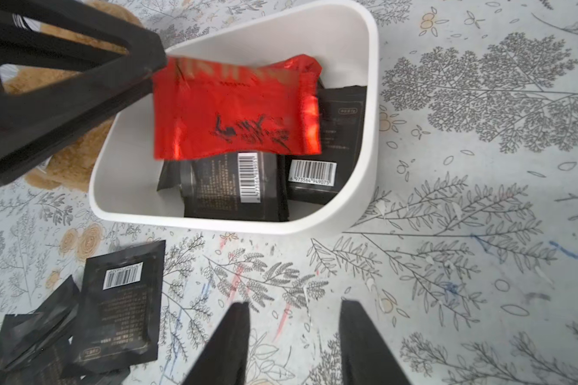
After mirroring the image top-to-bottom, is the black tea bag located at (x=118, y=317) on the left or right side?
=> left
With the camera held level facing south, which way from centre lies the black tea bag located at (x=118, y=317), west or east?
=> east
